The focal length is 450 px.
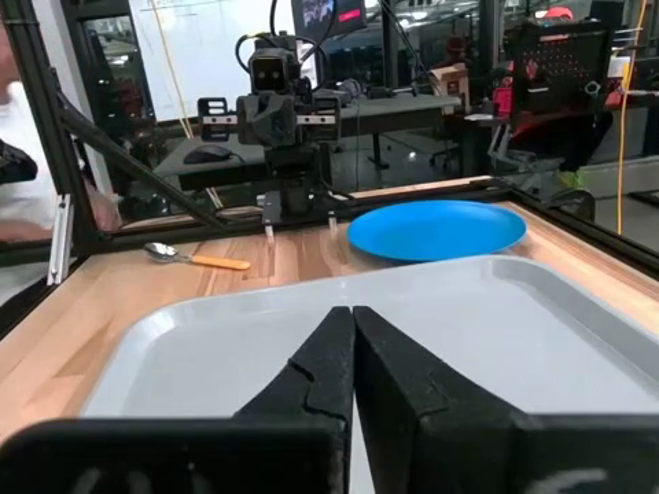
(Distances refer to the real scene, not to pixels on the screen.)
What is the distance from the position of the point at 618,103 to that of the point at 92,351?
2.531 m

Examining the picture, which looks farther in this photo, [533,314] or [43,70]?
[43,70]

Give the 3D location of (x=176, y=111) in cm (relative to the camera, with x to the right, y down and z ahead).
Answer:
(-103.8, -91.7, 297.0)

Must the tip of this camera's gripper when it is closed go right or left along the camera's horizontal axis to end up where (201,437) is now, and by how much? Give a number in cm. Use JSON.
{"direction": "left", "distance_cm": 1.7}

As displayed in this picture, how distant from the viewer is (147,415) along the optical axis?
0.350 meters

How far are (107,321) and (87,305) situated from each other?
0.068 m

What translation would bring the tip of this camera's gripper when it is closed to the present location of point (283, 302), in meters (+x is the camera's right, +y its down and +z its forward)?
(-0.058, 0.043, 0.381)

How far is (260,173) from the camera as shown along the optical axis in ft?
3.469

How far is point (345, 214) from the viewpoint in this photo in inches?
29.52

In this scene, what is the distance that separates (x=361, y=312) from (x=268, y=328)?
368 mm

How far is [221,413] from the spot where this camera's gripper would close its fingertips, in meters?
0.277

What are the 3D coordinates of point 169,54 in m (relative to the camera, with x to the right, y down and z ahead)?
(-1.044, -1.258, 2.849)

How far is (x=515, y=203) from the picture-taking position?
2.457 ft

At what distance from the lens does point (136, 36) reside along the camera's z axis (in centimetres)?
281.4

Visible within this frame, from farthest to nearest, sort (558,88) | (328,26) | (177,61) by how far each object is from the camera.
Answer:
(177,61), (558,88), (328,26)

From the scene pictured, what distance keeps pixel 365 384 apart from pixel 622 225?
3.160 meters

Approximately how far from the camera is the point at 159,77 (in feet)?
9.499

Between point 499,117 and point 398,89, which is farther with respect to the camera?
point 499,117

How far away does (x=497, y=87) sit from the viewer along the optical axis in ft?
7.971

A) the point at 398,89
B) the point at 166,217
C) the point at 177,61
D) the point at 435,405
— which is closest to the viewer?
the point at 435,405

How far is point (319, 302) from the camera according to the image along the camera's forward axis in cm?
49.1

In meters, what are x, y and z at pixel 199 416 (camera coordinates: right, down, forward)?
(-0.102, 0.133, 0.344)

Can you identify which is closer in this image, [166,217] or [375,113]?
[166,217]

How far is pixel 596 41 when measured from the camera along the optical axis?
81.35 inches

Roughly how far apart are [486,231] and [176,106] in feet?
9.210

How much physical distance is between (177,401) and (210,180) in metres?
0.776

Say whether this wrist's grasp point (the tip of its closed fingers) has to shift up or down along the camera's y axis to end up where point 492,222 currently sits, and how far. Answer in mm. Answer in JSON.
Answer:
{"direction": "up", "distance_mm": 53}
